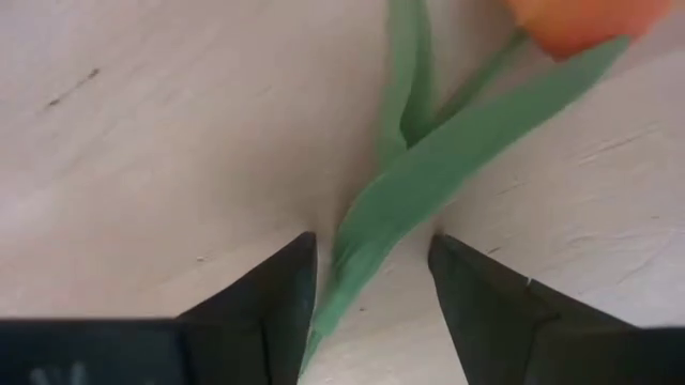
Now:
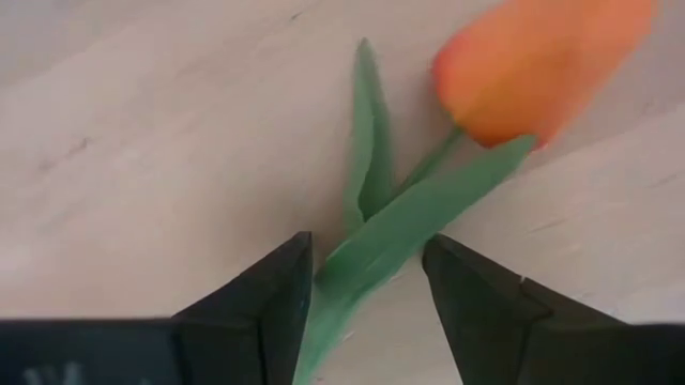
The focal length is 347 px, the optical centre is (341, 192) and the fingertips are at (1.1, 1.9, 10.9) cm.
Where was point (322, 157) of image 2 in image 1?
[360, 80]
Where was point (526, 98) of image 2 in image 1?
out of view
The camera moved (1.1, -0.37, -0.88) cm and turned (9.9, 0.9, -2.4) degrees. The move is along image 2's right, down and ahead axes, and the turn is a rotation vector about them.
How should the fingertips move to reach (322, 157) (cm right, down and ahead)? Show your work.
Match in image 1: (360, 80)
Lens distortion: small
Without the rotation = (360, 80) rotated by (-9.9, -0.9, 2.4) degrees = (357, 144)
Disparity in x = 357 - 322 = 35 px
Pixels from centre = 357 - 341 = 16 px
Depth = (focal length * move right - pixels from centre * move ahead) / disparity = (347 * 1.1 - 16 * (-0.88)) / 35 = (381.7 - (-14.08)) / 35 = 395.78 / 35 = 11.3 cm
Right of the camera = (x - centre x) * depth / focal length = (322 - 341) * 11.3 / 347 = -0.6 cm
Down from the camera = (y - centre y) * depth / focal length = (157 - 192) * 11.3 / 347 = -1.1 cm
Offset = (right, down, depth) - fingertips = (-0.6, -1.1, 11.3) - (1.1, 1.9, 10.9) = (-1.7, -3.0, 0.4) cm
If I closed now, would that point be between the fingertips? no
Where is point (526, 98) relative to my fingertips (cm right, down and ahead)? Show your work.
Match in image 1: out of view, so can't triangulate
Depth ≈ 9.2 cm
Right of the camera = (x - centre x) * depth / focal length = (526 - 341) * 9.2 / 347 = 4.9 cm
Down from the camera = (y - centre y) * depth / focal length = (98 - 192) * 9.2 / 347 = -2.5 cm
Offset = (right, down, depth) - fingertips = (4.9, -2.5, 9.2) - (1.1, 1.9, 10.9) = (3.8, -4.4, -1.7) cm
If I closed now, would that point be between the fingertips? no
